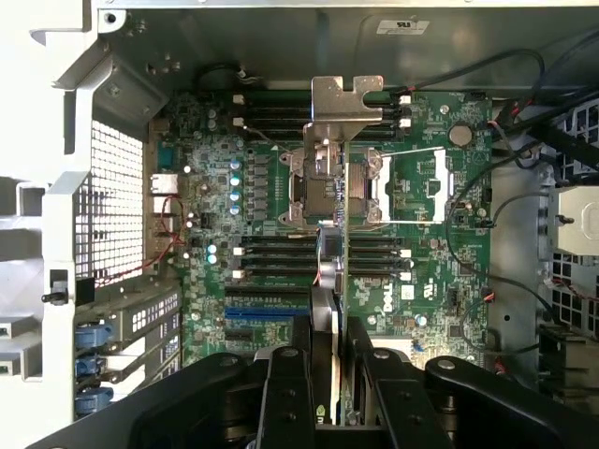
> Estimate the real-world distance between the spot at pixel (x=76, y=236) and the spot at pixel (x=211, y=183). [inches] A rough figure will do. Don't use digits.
Six inches.
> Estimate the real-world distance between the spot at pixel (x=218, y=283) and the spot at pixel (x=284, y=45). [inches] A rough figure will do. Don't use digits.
Eight inches.
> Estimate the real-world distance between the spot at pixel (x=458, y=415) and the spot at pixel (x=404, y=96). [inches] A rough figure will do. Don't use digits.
Eleven inches.
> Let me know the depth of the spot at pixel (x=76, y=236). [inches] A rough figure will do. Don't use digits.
Eight inches.
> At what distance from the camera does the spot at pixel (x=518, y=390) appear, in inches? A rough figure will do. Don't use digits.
Four inches.
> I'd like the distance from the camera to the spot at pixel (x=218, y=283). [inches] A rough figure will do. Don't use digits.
Fourteen inches.
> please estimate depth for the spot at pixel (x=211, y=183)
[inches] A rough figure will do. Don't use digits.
Thirteen inches.
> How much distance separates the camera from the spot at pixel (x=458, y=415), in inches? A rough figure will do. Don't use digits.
Four inches.
